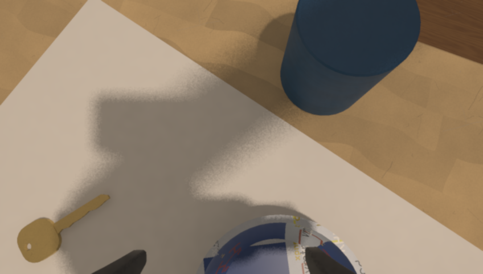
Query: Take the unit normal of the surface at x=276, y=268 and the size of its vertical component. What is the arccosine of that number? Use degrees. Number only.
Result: 0
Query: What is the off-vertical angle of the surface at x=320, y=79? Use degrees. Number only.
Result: 0
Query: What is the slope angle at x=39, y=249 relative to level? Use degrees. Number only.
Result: 0
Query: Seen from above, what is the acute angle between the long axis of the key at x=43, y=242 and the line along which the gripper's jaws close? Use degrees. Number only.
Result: 31
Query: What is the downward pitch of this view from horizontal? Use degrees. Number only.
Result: 80
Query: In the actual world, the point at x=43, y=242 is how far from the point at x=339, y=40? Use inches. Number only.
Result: 7
